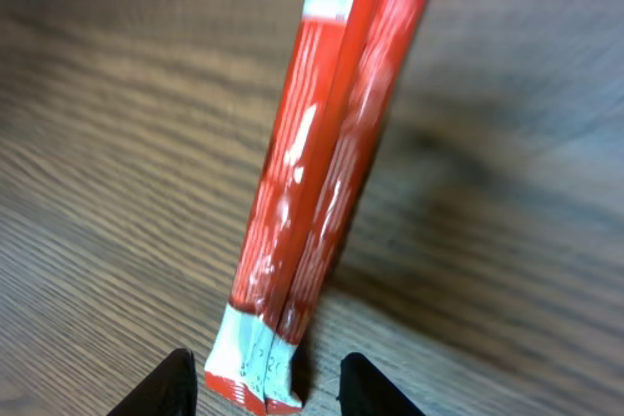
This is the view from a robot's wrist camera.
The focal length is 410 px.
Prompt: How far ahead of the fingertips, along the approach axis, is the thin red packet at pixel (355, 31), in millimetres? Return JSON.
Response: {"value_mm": 38}

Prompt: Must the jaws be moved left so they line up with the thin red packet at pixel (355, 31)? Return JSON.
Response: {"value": false}

